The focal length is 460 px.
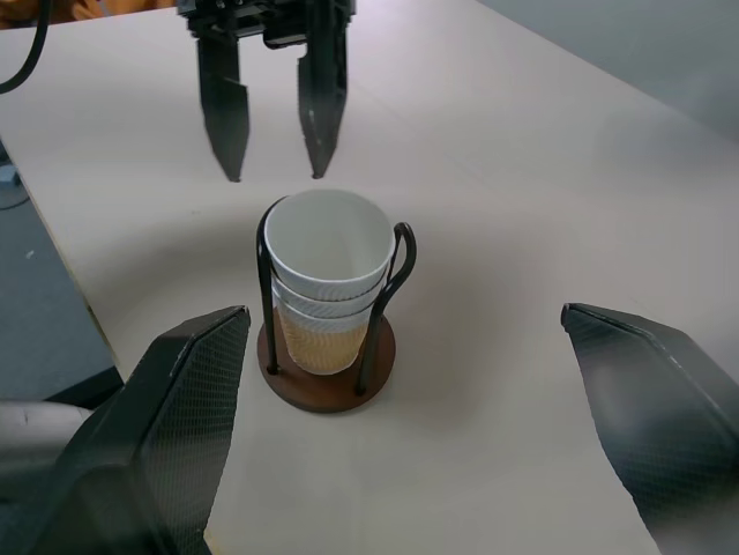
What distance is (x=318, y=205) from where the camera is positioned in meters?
0.262

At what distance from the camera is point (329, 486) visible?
286 millimetres

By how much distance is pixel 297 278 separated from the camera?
22.6 cm

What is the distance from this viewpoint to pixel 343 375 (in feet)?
1.073

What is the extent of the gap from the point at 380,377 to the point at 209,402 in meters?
0.258

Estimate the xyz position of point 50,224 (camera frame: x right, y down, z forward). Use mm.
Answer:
(-274, -46, 394)

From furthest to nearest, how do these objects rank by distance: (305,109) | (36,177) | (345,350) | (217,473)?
(36,177) → (345,350) → (305,109) → (217,473)

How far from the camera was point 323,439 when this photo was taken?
11.89 inches

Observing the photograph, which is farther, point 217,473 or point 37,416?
point 37,416

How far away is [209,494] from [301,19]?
206mm

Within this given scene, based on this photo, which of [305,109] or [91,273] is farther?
[91,273]

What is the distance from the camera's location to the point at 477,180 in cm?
49.6

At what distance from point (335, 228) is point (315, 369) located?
105mm

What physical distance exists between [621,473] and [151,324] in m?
0.332

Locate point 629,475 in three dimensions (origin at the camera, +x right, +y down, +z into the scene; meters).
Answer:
(0.046, 0.034, 0.078)

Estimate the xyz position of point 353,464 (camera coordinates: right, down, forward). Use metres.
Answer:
(-0.006, 0.121, 0.295)

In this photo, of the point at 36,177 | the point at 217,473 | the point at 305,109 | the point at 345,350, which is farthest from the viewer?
the point at 36,177

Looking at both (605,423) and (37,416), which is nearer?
(605,423)

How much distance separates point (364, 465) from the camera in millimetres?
296

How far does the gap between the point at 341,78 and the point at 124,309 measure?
25.6cm

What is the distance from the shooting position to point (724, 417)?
0.060 meters

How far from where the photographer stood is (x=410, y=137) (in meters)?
0.528
